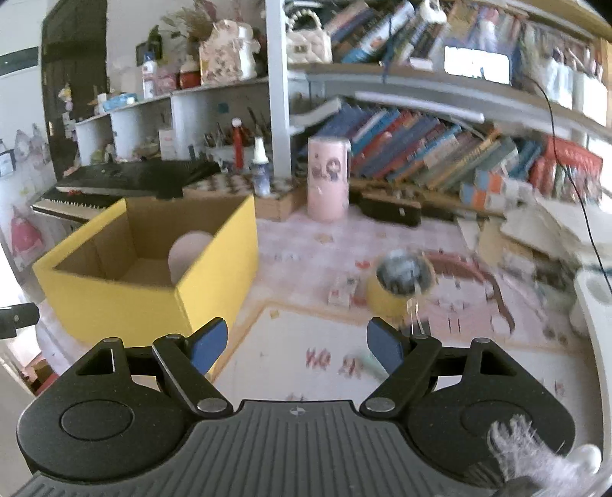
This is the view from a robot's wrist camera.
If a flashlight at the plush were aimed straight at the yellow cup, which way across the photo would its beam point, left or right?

Right.

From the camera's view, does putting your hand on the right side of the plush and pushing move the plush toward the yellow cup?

No.

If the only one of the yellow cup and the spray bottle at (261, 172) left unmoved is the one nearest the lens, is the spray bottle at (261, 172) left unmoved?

No.

